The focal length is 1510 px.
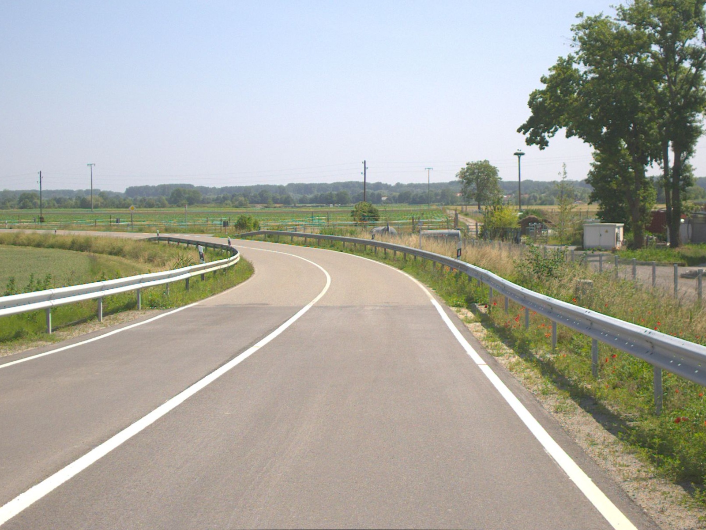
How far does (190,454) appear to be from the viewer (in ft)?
35.5

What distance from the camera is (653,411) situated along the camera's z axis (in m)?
13.8

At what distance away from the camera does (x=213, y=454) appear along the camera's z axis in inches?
434

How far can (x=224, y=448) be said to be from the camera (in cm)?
1116

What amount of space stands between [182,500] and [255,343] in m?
13.3

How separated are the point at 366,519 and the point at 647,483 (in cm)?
240

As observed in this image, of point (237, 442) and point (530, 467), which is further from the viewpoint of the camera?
point (237, 442)

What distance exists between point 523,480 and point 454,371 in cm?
824

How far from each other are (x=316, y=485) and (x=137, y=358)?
1076cm

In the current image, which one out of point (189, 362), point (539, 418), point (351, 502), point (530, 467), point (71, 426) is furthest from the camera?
point (189, 362)

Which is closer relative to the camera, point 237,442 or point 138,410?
point 237,442

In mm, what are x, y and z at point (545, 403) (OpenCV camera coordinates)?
(1884, 1341, 14822)

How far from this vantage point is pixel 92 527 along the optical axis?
8.06 metres

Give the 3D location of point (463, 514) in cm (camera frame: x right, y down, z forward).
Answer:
(63, 142, 865)

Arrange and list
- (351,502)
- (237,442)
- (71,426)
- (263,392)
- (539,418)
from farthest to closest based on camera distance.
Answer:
1. (263,392)
2. (539,418)
3. (71,426)
4. (237,442)
5. (351,502)

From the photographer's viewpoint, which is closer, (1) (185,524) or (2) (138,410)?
(1) (185,524)

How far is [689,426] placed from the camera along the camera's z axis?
447 inches

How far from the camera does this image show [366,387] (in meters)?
16.0

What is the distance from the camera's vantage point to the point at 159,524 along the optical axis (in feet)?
26.4

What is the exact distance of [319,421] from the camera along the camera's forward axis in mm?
12939

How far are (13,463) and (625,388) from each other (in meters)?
7.98

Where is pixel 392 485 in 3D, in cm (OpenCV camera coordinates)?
(25, 139, 963)

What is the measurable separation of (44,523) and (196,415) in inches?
203
